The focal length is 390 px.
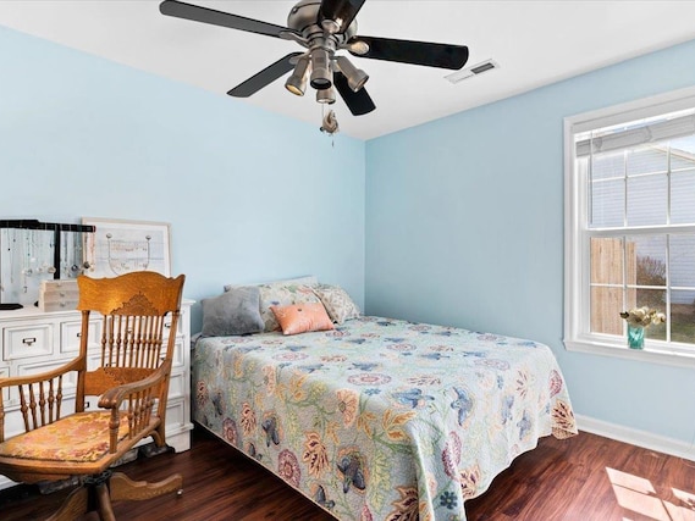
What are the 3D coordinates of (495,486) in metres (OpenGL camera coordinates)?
(0.81, -1.23, -2.11)

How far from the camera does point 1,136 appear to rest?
2.33 metres

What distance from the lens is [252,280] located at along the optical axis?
3.48m

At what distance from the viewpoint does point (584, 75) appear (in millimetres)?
2791

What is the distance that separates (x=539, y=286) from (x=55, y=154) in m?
3.47

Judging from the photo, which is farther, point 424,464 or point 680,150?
point 680,150

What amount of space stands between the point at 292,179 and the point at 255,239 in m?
0.71

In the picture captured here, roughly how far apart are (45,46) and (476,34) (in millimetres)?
2629

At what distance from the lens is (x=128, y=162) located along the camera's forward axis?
2794 millimetres

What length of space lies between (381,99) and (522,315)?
2.12 m

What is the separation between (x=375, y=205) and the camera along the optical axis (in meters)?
4.33

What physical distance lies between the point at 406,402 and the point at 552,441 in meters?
1.69

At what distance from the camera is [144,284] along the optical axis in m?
2.05

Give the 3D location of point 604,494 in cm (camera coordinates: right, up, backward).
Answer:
(134, -122, -200)

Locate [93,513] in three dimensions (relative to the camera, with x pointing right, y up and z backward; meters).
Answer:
(-1.23, -1.23, -1.94)

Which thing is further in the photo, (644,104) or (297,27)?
(644,104)

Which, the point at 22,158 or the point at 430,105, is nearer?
the point at 22,158

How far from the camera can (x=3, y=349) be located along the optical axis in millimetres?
1966

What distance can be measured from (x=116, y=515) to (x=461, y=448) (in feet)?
5.48

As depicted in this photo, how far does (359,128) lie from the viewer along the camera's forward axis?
4017 millimetres

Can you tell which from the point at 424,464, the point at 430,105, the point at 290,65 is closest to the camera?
the point at 424,464

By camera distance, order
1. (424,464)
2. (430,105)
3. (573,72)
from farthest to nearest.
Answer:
(430,105), (573,72), (424,464)

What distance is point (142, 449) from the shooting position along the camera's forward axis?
250 centimetres
